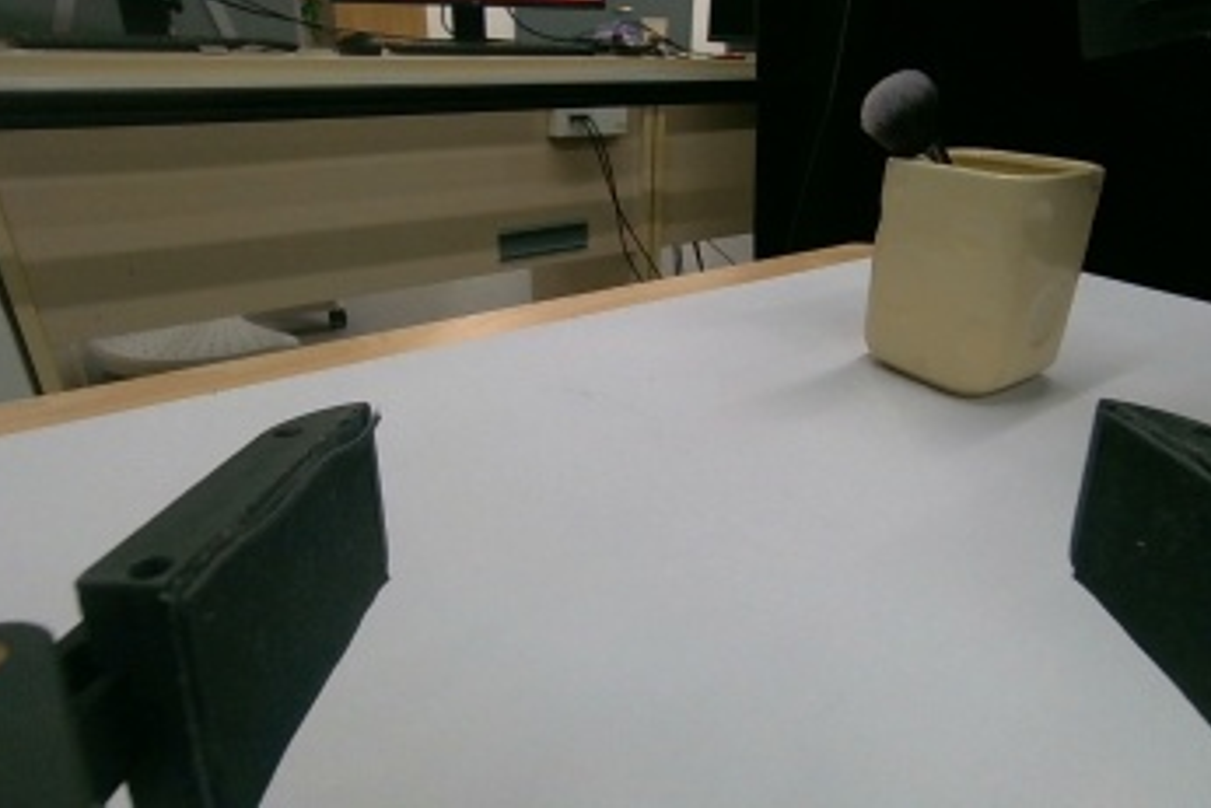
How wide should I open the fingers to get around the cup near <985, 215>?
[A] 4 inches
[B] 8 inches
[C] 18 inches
[A] 4 inches
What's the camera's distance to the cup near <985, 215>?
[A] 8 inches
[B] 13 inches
[B] 13 inches
